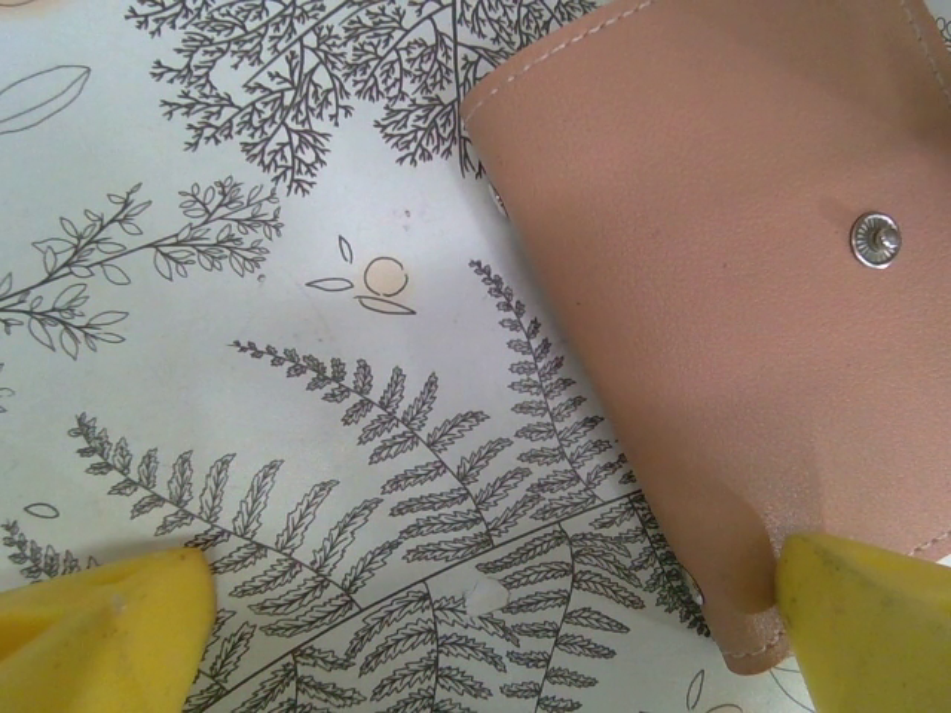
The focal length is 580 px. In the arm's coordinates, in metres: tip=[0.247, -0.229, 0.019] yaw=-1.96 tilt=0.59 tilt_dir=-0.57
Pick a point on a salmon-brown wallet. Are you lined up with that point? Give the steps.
Salmon-brown wallet: at (721, 174)
Where the gripper would land: (487, 561)
Error right in the image ≈ 0.037 m
Error up in the image ≈ 0.063 m
Image right, in the arm's axes = (cos(yaw), sin(yaw)) = (cos(-1.96), sin(-1.96)) = (-0.379, -0.925)
Image up, in the arm's axes = (-sin(yaw), cos(yaw)) = (0.925, -0.379)
Move = error right · image right + error up · image up = 0.037 · (-0.379, -0.925) + 0.063 · (0.925, -0.379) = (0.044, -0.058) m
Target = tip + move = (0.247, -0.229) + (0.044, -0.058) = (0.291, -0.287) m
Length of the move = √(0.044² + (-0.058)²) = 0.073 m
Lined up (within 0.02 m)? 0.073 ≥ 0.02, so no
